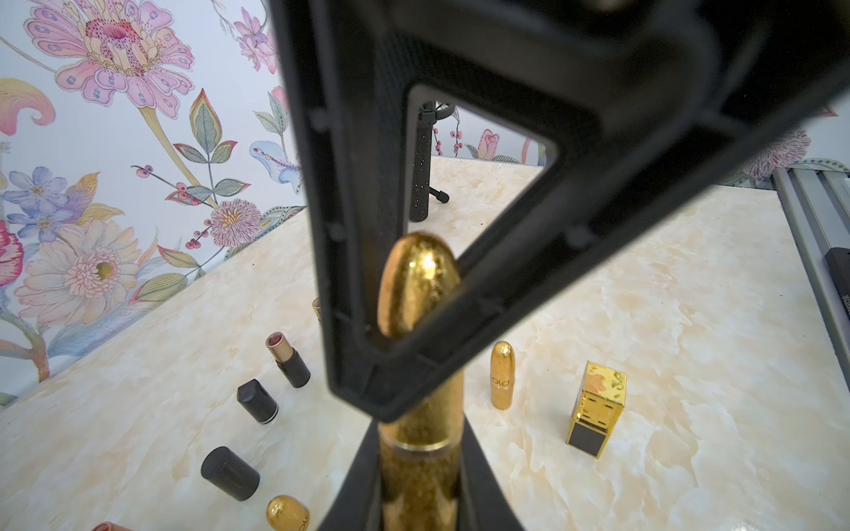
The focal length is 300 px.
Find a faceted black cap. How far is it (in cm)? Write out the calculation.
Position in the image: (255, 399)
Endpoints: (242, 384), (272, 419)
Span in pixels = √((272 - 242)² + (419 - 384)²) = 46 px
True span ≈ 4.4 cm
Depth = focal length · true span / span in pixels = 300 · 4.4 / 46 = 28.7 cm
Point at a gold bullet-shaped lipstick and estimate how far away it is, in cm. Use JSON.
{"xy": [503, 362], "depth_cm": 22.1}
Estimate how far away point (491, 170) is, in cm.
60.7
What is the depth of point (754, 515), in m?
0.190
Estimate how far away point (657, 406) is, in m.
0.243
